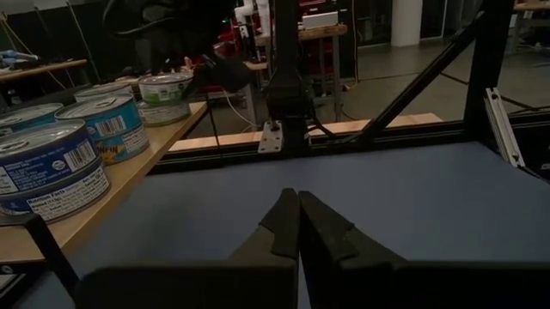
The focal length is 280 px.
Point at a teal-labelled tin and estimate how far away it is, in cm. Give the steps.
Pixel: (119, 147)
Edges: (119, 135), (127, 159)
Span in the image = √((127 − 119)² + (159 − 135)²) = 25 px
Physical span ≈ 3.0 cm
Depth = focal length × physical span ÷ span in the image = 280 × 3.0 ÷ 25 = 33.6 cm
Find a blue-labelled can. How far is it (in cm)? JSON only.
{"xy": [46, 151], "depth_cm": 21.6}
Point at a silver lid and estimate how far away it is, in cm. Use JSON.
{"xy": [33, 137], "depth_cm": 23.7}
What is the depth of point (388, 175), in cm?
49.0
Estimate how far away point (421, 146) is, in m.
0.567
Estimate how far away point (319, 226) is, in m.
0.076
